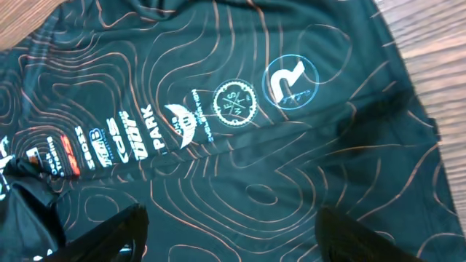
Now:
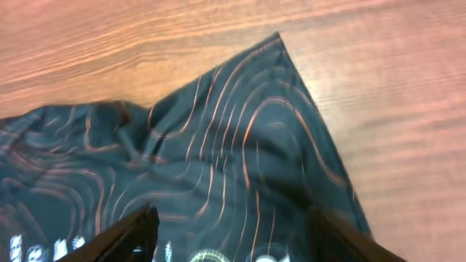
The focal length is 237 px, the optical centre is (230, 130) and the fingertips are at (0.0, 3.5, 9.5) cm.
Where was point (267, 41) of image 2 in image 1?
out of view
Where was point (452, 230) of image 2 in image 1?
out of view
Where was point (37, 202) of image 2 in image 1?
[82, 94]
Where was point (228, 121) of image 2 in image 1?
out of view
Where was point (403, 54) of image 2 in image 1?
out of view
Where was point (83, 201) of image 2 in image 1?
[116, 81]
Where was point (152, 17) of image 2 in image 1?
out of view
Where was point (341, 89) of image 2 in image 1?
out of view
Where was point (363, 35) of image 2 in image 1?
out of view
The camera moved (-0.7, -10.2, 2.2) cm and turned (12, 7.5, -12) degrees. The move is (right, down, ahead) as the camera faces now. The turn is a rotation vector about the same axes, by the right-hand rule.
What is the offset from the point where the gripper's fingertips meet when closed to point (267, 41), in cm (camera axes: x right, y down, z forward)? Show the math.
Match in image 1: out of view, so can't triangulate
Depth ~ 20.1 cm
Right of the camera = (x - centre x) * depth / focal length = (267 - 230) * 20.1 / 237 = 3.1 cm
Down from the camera = (y - centre y) * depth / focal length = (41 - 130) * 20.1 / 237 = -7.5 cm
Offset = (right, down, depth) - fingertips = (3.1, -7.5, 20.1) - (0.0, 3.5, 9.5) = (3.1, -11.0, 10.6) cm
Between the fingers? no
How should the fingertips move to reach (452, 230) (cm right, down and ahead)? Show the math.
Match in image 1: out of view, so can't triangulate
Depth ~ 15.8 cm
Right of the camera ~ 14.9 cm
Down from the camera ~ 6.8 cm
Offset = (right, down, depth) - fingertips = (14.9, 6.8, 15.8) - (0.0, 3.5, 9.5) = (14.9, 3.3, 6.3) cm
Between the fingers? no
